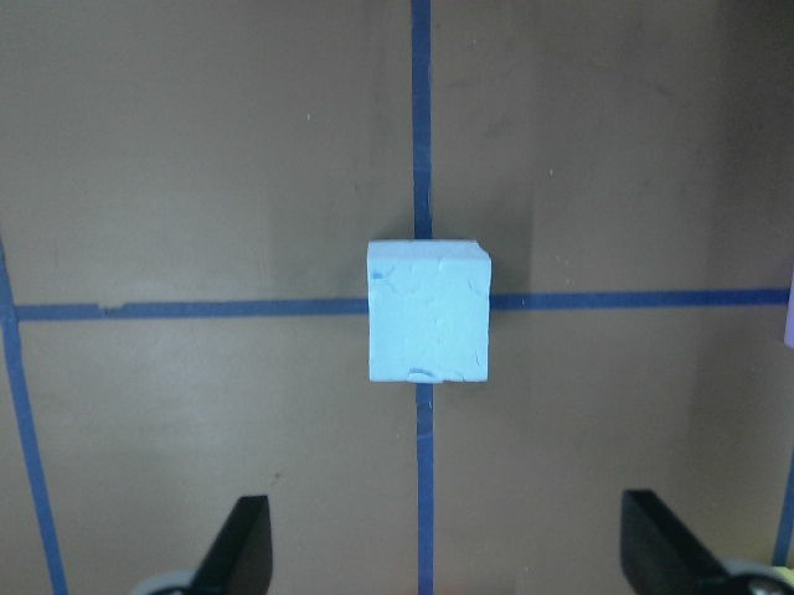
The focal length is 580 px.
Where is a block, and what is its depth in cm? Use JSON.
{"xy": [428, 285], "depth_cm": 27.2}
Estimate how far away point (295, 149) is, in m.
0.313
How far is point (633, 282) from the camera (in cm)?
33.3
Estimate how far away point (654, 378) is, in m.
0.348
